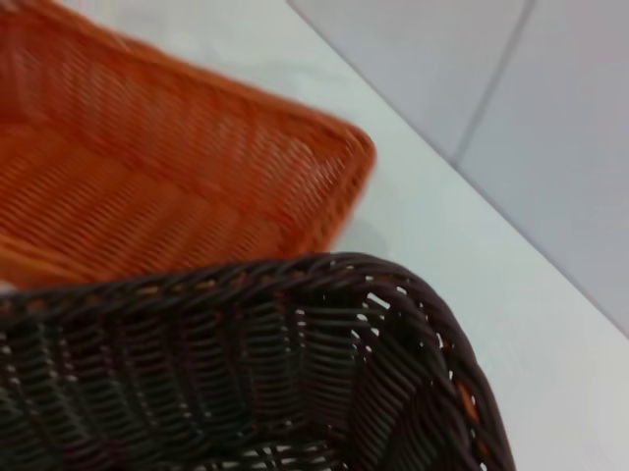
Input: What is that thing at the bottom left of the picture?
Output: It is a dark brown woven basket with a braided-looking rim.
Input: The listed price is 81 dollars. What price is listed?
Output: 81 dollars
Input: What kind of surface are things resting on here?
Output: They are on a plain, smooth white surface.
Input: How far back from the lens is the spot at pixel <482, 74>? A rough figure will do. Spell it out.
Output: Fifty-two centimetres
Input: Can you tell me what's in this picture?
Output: Two empty-looking woven baskets, one dark brown and one orange, sit close together on a white surface.
Input: please estimate depth for the orange basket at <148, 177>
A rough figure will do. Spell it out.
Output: Forty-seven centimetres
